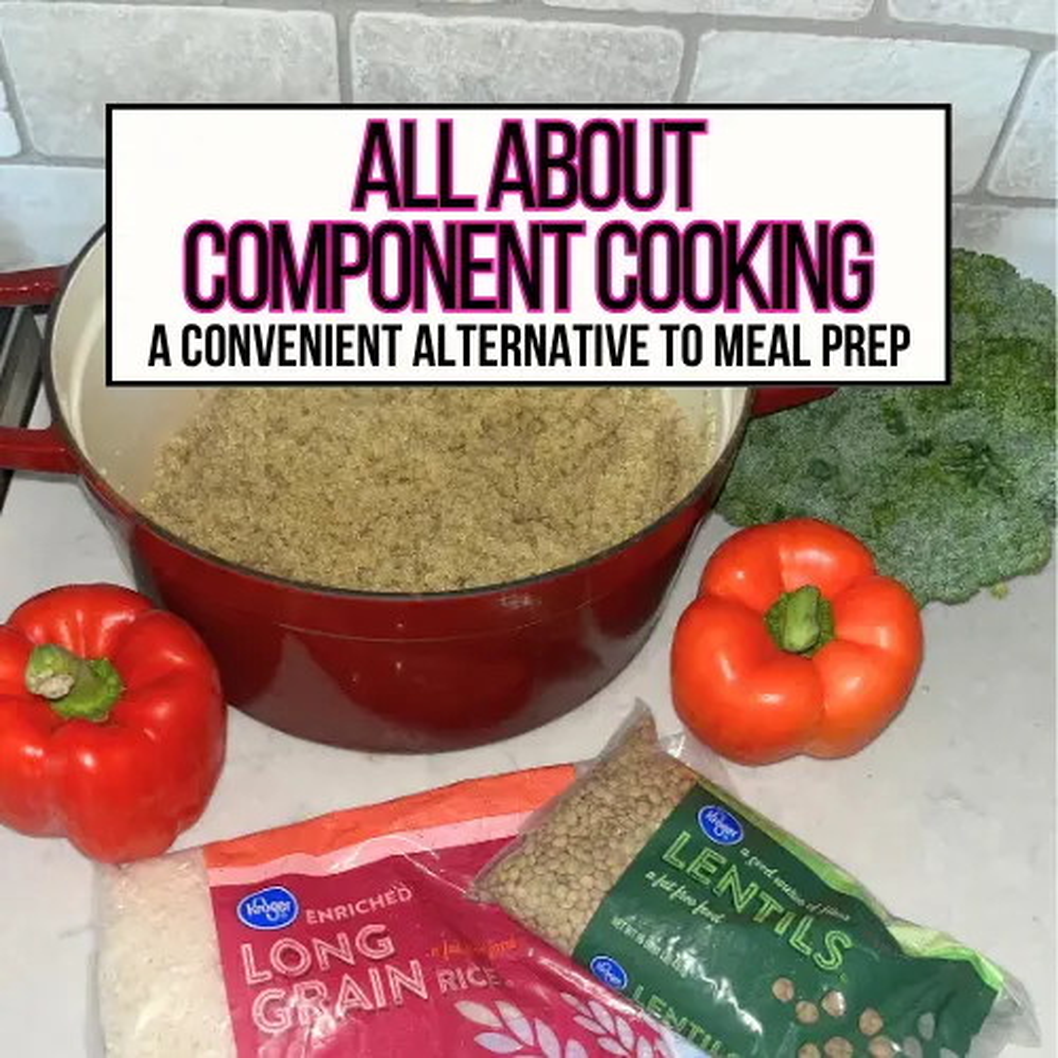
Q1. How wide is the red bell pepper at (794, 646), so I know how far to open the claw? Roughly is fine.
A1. About 92mm.

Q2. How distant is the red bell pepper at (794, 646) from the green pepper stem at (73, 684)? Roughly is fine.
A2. About 263mm.

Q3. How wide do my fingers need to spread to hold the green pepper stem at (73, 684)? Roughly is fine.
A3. About 22mm.

